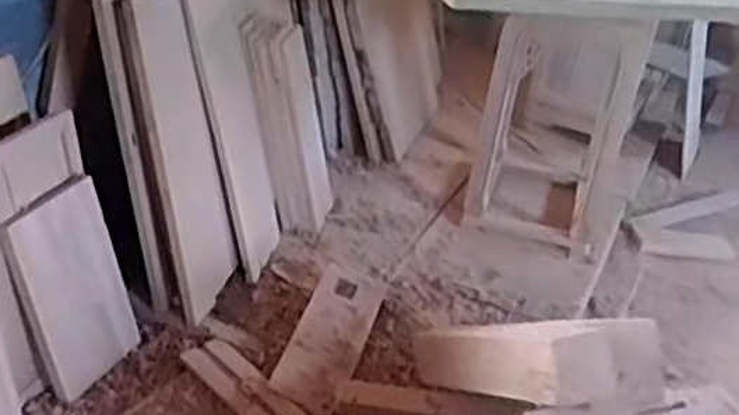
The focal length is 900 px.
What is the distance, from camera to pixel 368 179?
95.23 inches

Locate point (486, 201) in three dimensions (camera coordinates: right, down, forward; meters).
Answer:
(0.302, -0.014, 2.339)

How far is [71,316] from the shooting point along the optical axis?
1.694m

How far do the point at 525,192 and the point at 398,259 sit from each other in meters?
0.461

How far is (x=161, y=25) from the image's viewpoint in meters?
1.699

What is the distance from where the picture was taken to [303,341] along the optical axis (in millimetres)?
1861

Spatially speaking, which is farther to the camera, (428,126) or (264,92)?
(428,126)

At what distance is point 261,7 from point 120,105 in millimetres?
500

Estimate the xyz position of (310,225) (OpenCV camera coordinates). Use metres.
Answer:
(-0.146, 0.045, 2.237)

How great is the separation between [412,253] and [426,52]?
0.801 m

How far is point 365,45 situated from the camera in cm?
233.3

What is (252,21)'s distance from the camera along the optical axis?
2.002 m

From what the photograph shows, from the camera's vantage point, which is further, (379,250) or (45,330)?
(379,250)

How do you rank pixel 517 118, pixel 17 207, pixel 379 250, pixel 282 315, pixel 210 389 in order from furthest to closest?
1. pixel 517 118
2. pixel 379 250
3. pixel 282 315
4. pixel 210 389
5. pixel 17 207

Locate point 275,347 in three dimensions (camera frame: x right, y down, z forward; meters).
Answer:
(-0.196, 0.292, 1.878)

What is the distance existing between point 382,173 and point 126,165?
0.861 metres

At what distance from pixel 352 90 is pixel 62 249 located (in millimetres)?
996

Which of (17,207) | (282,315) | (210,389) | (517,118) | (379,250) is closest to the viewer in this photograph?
(17,207)

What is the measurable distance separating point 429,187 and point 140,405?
3.444 ft

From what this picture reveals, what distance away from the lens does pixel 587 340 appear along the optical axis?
141.2 centimetres

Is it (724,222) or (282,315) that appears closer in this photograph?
(282,315)

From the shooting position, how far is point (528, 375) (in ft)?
4.871

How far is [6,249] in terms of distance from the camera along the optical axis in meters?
1.520
